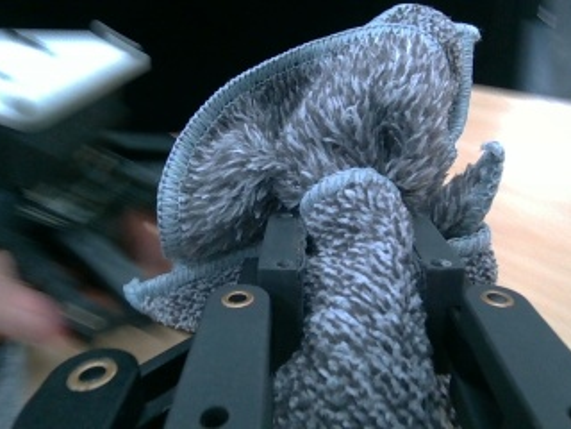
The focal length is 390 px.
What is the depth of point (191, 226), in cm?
11.8
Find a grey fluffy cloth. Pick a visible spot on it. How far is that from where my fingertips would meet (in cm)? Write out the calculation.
Where the fingertips would meet: pixel (343, 237), depth ≈ 11.2 cm
Grey fluffy cloth: pixel (323, 138), depth ≈ 11.4 cm
Forward = object depth − fingertip depth = 11.4 − 11.2 = 0.2 cm
Right of the fingertips ≈ -0.6 cm
Down from the fingertips ≈ -2.9 cm
Total distance = √(forward² + right² + down²) = √(0.2² + (-0.6)² + (-2.9)²) = 3.0 cm
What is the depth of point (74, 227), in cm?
15.2
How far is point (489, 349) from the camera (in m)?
0.062
